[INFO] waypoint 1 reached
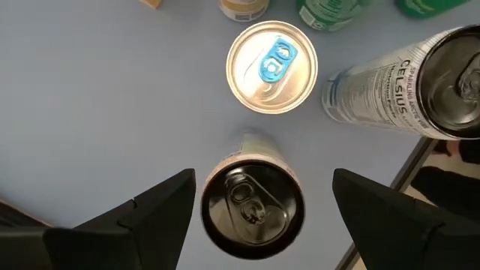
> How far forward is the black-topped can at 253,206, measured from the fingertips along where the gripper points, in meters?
0.013 m
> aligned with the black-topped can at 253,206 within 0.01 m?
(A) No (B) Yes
A
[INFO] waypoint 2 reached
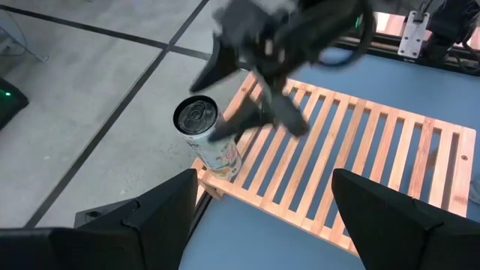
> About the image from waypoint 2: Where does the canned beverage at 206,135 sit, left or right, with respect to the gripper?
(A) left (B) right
A
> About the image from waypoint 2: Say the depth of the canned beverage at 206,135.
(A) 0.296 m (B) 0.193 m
A
